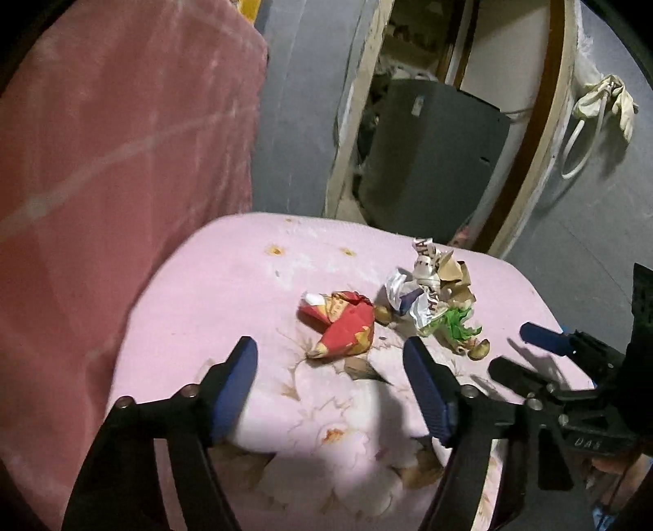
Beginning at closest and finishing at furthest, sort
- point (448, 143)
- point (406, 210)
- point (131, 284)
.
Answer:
point (131, 284), point (448, 143), point (406, 210)

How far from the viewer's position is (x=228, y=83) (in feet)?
0.713

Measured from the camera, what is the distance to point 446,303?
0.188 meters

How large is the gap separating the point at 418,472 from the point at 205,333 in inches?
5.64

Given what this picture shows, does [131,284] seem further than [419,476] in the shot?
Yes

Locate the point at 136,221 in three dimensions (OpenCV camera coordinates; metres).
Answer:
(-0.134, -0.038, 0.134)

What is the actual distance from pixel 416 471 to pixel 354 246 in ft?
0.655

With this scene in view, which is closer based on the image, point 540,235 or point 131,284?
point 131,284

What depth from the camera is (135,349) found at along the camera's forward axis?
0.380 ft

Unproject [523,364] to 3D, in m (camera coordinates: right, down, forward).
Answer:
(0.180, 0.082, 0.168)

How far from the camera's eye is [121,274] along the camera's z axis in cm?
12.6

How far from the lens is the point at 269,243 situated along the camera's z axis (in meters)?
0.210

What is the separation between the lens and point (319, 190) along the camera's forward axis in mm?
641

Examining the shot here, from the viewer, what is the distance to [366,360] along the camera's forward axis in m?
0.152

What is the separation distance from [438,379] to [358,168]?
1592 millimetres

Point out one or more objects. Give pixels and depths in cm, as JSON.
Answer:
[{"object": "crumpled red wrapper", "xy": [343, 323], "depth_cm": 13.8}, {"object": "pink flowered cloth", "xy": [228, 282], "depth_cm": 17.0}]

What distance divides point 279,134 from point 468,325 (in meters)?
0.559

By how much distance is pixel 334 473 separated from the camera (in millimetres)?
90
